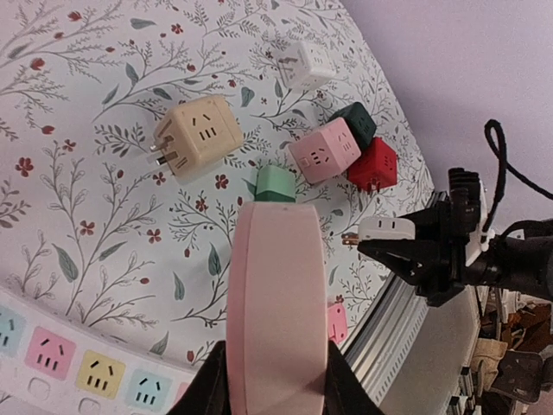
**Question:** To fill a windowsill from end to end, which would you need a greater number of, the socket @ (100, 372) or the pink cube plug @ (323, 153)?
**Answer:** the socket

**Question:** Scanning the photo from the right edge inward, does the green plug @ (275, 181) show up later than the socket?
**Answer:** no

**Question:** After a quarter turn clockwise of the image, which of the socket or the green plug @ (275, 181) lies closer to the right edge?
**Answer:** the green plug

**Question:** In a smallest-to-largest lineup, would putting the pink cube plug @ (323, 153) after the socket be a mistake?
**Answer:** no

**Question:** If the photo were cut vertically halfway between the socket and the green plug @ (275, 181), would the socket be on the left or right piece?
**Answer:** left

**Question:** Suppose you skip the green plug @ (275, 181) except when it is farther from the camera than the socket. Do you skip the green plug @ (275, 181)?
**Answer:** no

